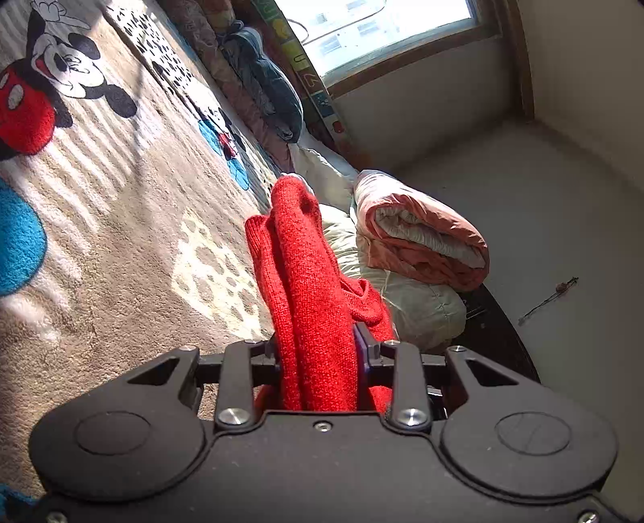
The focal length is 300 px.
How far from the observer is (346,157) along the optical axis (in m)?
1.800

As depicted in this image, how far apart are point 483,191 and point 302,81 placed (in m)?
1.233

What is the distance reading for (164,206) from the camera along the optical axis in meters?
0.271

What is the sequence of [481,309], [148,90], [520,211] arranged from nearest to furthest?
1. [148,90]
2. [481,309]
3. [520,211]

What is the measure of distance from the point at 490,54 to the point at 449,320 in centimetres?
191.2

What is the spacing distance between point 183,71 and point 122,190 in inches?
22.56

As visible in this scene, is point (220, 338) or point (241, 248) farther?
point (241, 248)

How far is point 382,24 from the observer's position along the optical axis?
4.463 ft

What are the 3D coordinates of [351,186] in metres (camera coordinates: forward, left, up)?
(1.328, -0.123, 0.331)

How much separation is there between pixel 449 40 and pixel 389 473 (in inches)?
84.16

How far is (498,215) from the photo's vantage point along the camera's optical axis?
1.484m

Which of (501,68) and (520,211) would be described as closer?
(520,211)

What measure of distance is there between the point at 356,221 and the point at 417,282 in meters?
0.334

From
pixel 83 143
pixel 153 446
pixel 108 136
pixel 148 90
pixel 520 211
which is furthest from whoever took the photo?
pixel 520 211

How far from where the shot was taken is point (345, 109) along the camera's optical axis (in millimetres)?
1625

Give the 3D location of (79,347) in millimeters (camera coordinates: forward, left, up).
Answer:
(113, 127, -45)

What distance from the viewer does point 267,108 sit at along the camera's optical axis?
1.088 metres

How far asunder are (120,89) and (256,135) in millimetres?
874

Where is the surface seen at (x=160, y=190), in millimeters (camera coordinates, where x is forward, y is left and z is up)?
(274, 169, 72)

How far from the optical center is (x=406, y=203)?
3.217ft

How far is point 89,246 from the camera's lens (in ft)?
0.497

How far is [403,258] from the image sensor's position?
100.7 centimetres

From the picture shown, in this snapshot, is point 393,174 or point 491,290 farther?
point 393,174
